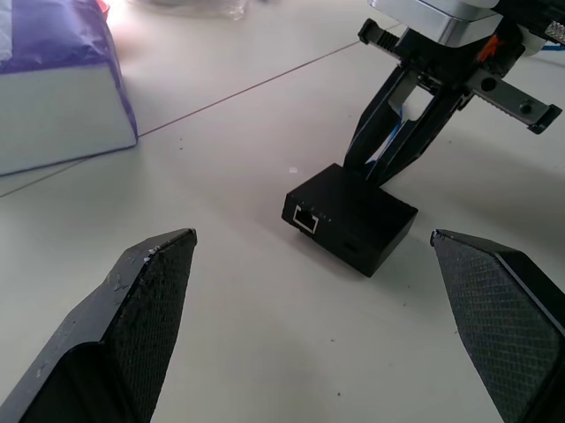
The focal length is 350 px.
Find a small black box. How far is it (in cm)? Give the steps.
Location: (350, 216)
Endpoints: (304, 184), (395, 245)
Apparent size = √((395 − 304)² + (245 − 184)²) = 110 px
True size ≈ 5.6 cm
Distance = focal length × true size ÷ apparent size = 350 × 5.6 ÷ 110 = 17.8 cm
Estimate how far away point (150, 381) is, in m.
0.069
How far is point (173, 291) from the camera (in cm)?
8.2
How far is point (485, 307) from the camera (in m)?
0.075
